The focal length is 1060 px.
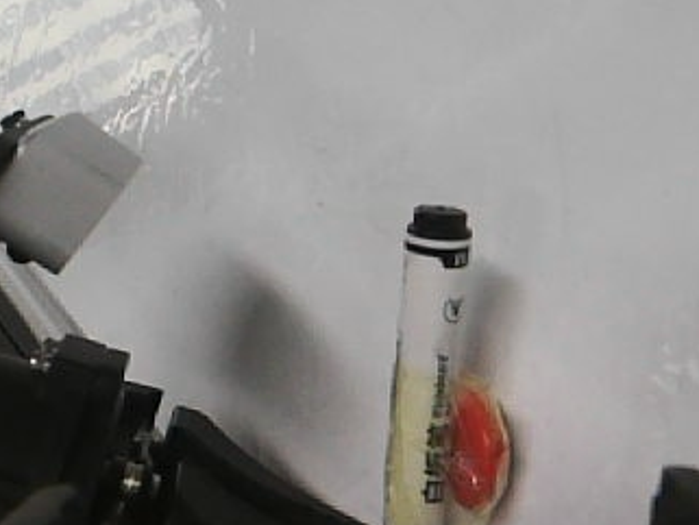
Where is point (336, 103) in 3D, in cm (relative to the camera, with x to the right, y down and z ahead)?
(-0.4, -5.2, 34.7)

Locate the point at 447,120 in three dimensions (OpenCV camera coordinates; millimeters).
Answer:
(28, -41, 306)

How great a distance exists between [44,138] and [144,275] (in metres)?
0.20

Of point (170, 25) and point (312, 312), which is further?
point (170, 25)

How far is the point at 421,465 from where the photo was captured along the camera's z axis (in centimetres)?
26.0

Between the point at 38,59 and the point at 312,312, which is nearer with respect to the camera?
the point at 312,312

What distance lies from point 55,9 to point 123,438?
33.4 centimetres

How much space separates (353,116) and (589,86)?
3.60 inches

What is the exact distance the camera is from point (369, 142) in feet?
1.09

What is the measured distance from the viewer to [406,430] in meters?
0.26

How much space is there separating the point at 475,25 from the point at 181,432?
5.52 inches

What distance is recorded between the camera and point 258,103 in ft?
1.25

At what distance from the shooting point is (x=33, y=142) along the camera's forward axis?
232mm

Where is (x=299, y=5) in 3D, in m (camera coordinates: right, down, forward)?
(-0.017, -0.089, 0.371)

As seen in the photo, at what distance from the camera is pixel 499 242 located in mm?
283

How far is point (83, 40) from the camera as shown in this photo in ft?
1.64

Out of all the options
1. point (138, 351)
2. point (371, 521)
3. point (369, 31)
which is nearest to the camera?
point (371, 521)

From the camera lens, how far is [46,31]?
53.4cm

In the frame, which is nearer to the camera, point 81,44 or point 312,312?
point 312,312

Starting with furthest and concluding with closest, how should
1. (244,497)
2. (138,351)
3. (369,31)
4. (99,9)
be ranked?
1. (99,9)
2. (138,351)
3. (369,31)
4. (244,497)

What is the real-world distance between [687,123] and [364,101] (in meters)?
0.12

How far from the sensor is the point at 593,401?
25.4 cm

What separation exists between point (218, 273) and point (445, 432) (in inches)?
5.80
